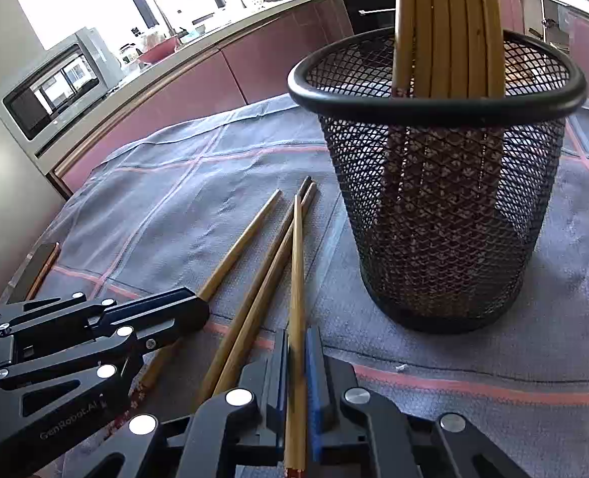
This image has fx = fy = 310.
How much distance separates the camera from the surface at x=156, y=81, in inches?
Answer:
29.2in
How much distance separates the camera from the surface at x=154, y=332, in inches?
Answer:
4.9in
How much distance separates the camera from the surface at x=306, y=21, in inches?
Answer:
59.0in
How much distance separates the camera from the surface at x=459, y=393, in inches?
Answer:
3.6in
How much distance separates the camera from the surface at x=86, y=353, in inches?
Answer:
3.6in
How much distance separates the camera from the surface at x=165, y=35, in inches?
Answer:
47.0in
